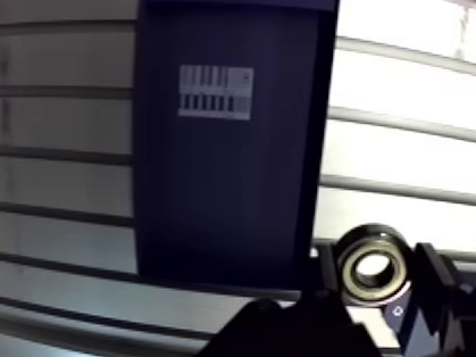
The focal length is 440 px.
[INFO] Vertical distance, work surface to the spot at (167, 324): 0.0 centimeters.
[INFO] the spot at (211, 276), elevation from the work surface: 2.1 centimeters.
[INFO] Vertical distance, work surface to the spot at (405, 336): 2.2 centimeters.
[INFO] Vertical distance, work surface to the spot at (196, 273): 2.1 centimeters.
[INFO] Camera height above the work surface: 30.4 centimeters.
